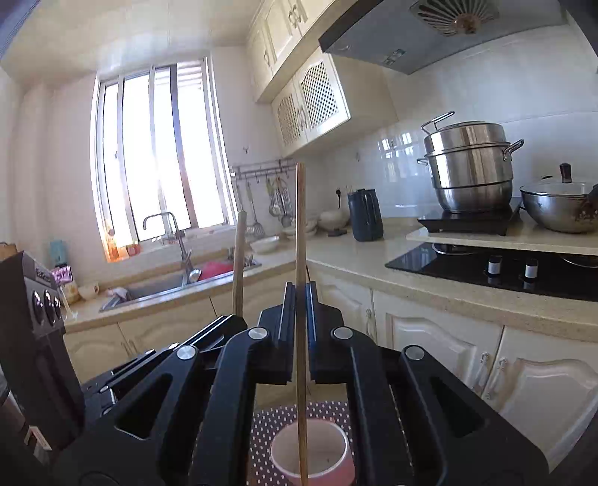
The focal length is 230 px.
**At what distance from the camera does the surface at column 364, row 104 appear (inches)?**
34.7 inches

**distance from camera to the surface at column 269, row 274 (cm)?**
91.0 centimetres

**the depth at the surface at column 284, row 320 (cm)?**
8.5 centimetres

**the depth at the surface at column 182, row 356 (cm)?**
6.0 centimetres

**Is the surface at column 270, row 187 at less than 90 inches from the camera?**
yep

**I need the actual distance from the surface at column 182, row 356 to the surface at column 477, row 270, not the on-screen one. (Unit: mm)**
594 millimetres

